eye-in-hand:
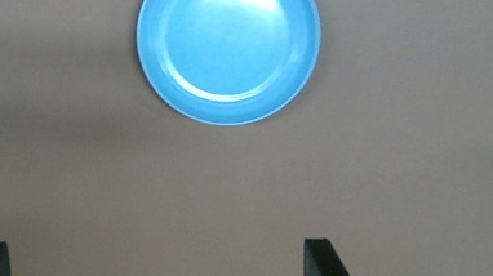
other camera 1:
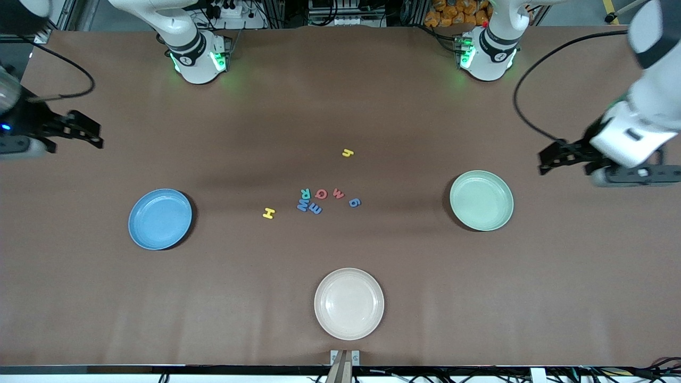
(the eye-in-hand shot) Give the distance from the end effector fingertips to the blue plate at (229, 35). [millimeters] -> 411 millimetres
